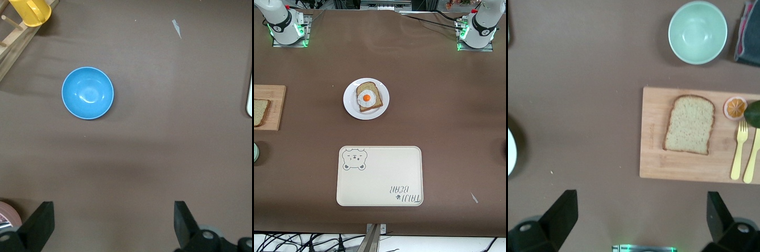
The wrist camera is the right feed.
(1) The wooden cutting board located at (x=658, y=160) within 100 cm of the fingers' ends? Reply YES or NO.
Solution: YES
